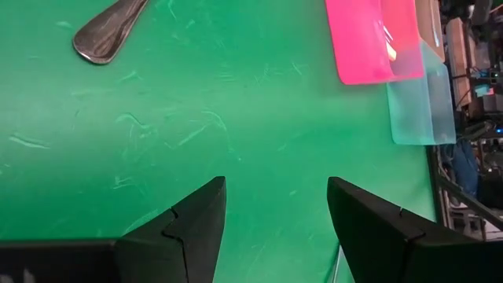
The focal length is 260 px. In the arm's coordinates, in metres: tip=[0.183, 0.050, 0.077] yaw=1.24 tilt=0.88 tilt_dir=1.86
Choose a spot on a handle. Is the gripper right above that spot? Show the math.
Handle: pixel (100, 38)
Going straight down, the gripper lands at: (177, 183)
Error right in the image ≈ -0.053 m
Error up in the image ≈ 0.083 m
Image right, in the arm's axes = (cos(yaw), sin(yaw)) = (cos(1.24), sin(1.24)) = (0.325, 0.946)
Image up, in the arm's axes = (-sin(yaw), cos(yaw)) = (-0.946, 0.325)
Move = error right × image right + error up × image up = -0.053 × (0.325, 0.946) + 0.083 × (-0.946, 0.325) = (-0.096, -0.023) m
Target = tip + move = (0.183, 0.050) + (-0.096, -0.023) = (0.087, 0.027) m
Length of the move = √((-0.096)² + (-0.023)²) = 0.099 m
Lined up (within 0.02 m)? 0.099 ≥ 0.02, so no
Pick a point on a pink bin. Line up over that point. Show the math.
Pink bin: pixel (369, 23)
Going straight down, the gripper lands at: (177, 183)
Error right in the image ≈ 0.213 m
Error up in the image ≈ 0.185 m
Image right, in the arm's axes = (cos(yaw), sin(yaw)) = (cos(1.24), sin(1.24)) = (0.325, 0.946)
Image up, in the arm's axes = (-sin(yaw), cos(yaw)) = (-0.946, 0.325)
Move = error right × image right + error up × image up = 0.213 × (0.325, 0.946) + 0.185 × (-0.946, 0.325) = (-0.106, 0.262) m
Target = tip + move = (0.183, 0.050) + (-0.106, 0.262) = (0.077, 0.312) m
Length of the move = √((-0.106)² + 0.262²) = 0.283 m
Lined up before the move (within 0.02 m)? 0.283 ≥ 0.02, so no
